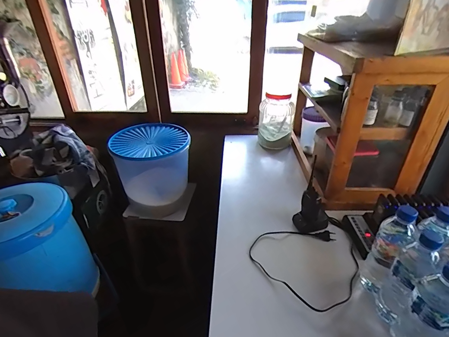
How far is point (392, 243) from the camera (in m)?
0.52
